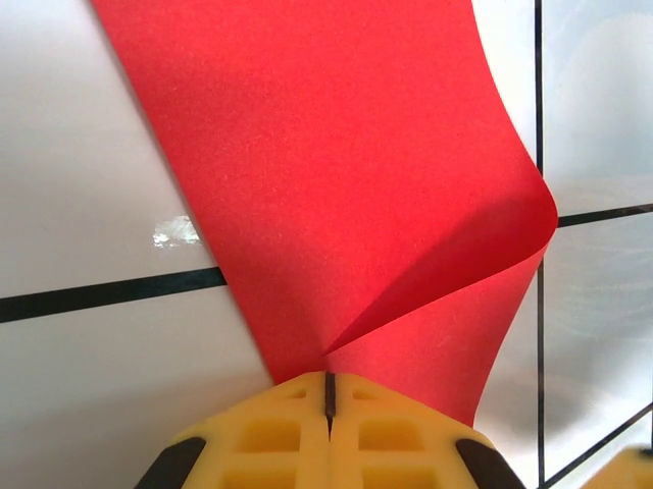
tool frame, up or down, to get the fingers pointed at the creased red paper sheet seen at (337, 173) up
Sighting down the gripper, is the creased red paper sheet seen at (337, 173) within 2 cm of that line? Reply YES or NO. NO
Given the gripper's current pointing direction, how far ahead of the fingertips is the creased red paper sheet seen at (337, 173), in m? 0.024 m
